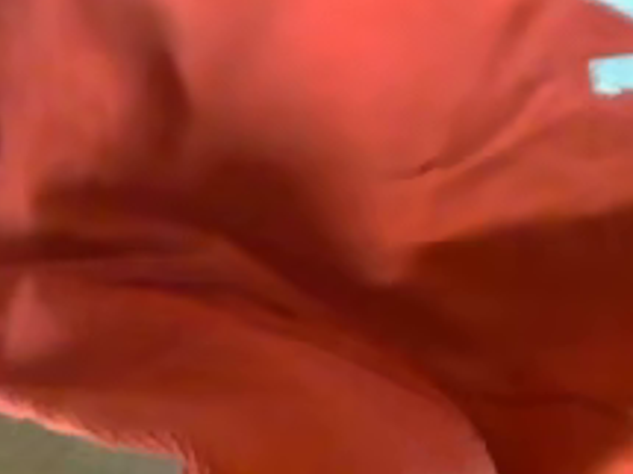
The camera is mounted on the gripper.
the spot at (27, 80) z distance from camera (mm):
179
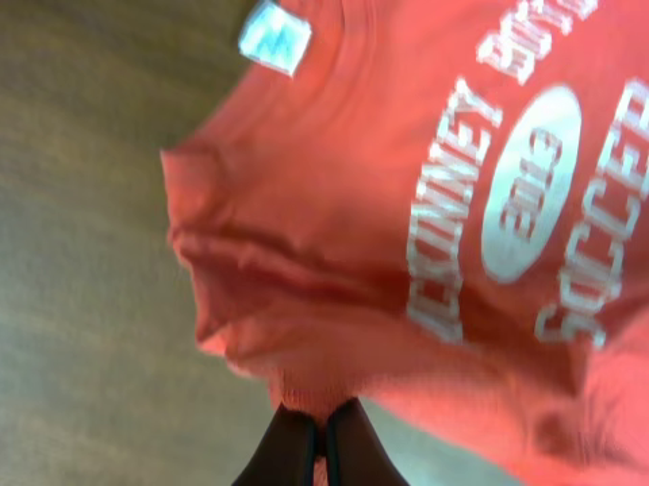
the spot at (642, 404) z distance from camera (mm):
326
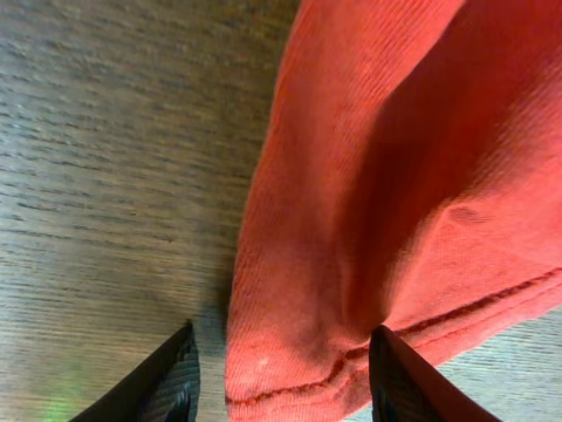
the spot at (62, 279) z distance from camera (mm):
82
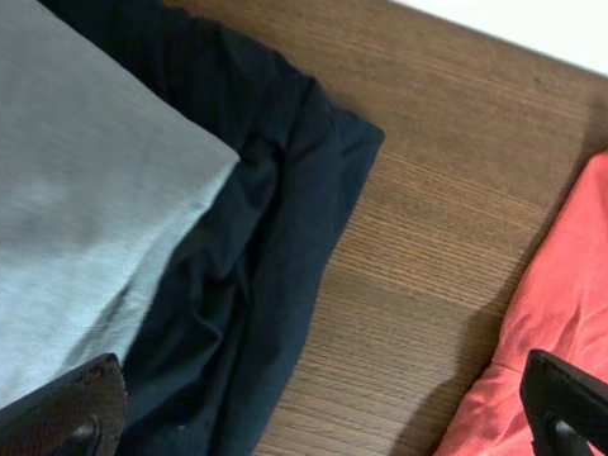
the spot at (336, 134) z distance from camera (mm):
187
